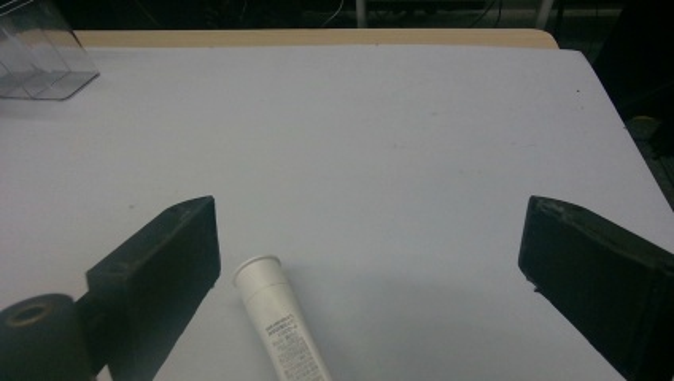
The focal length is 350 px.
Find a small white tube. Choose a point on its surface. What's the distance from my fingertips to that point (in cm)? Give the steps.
Where the fingertips would meet: pixel (363, 210), depth: about 11.2 cm
Small white tube: pixel (278, 326), depth: about 15.3 cm
Forward = object depth - fingertip depth = 15.3 - 11.2 = 4.1 cm
Right of the fingertips: about -3.4 cm
Down from the fingertips: about 5.4 cm
Distance = sqrt(forward^2 + right^2 + down^2) = sqrt(4.1^2 + (-3.4)^2 + 5.4^2) = 7.6 cm
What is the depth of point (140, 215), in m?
0.240
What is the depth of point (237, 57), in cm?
38.6
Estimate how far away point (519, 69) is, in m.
0.315
